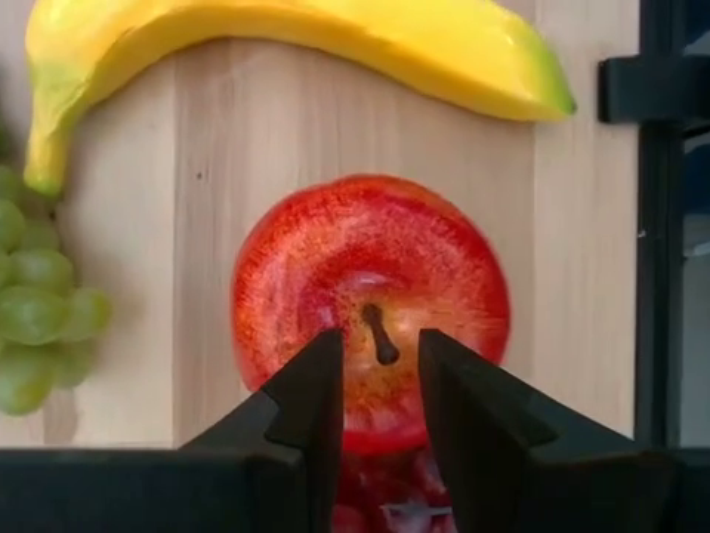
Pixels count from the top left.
Distance from camera: which is greater, the black frame rail at (666,222) or the red apple at (367,282)?
The black frame rail.
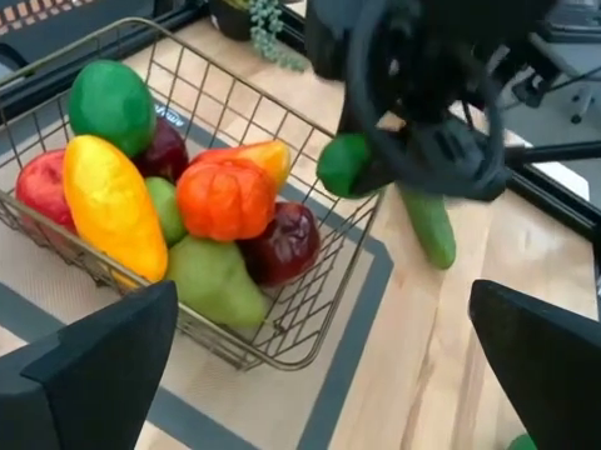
Distance from camera: which is greater, the cucumber at (432,230) or the red apple at (43,188)?
The cucumber.
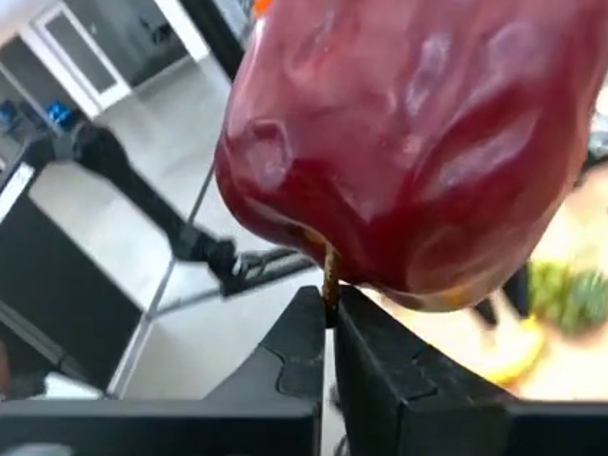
Distance from camera: which is greater, the apple at (421,121) or the surface at (36,354)?
The surface at (36,354).
